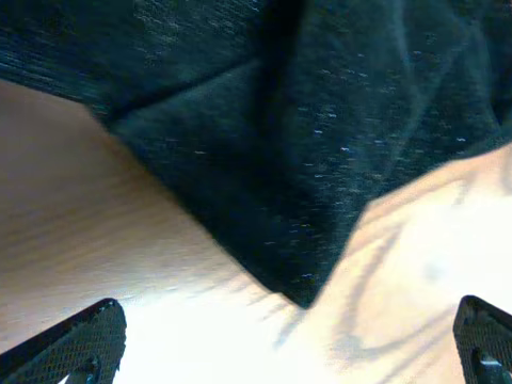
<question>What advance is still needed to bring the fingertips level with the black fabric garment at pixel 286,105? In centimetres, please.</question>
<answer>Along where the gripper points, the separation between its tips and the black fabric garment at pixel 286,105 is 11.5 centimetres.</answer>
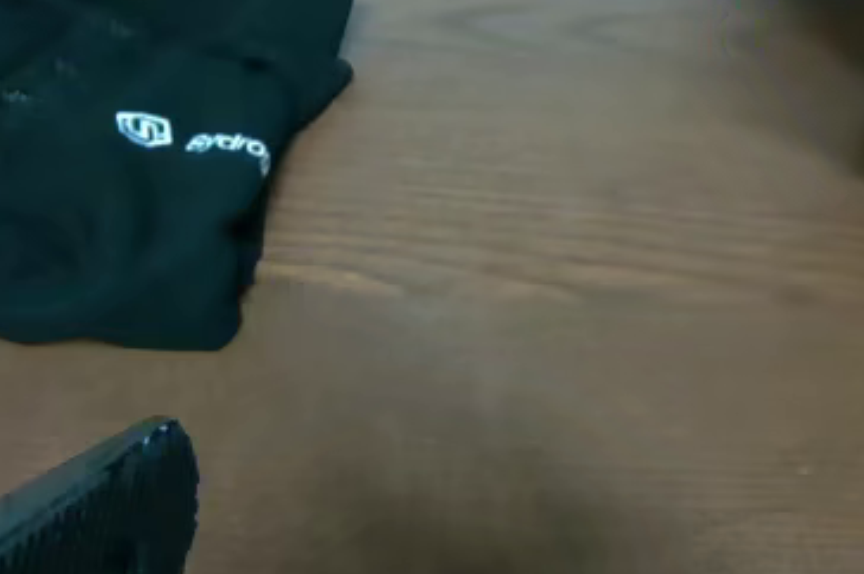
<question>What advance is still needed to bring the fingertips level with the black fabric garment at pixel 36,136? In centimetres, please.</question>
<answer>Along where the gripper points, the separation between its tips and the black fabric garment at pixel 36,136 is 22.6 centimetres.</answer>
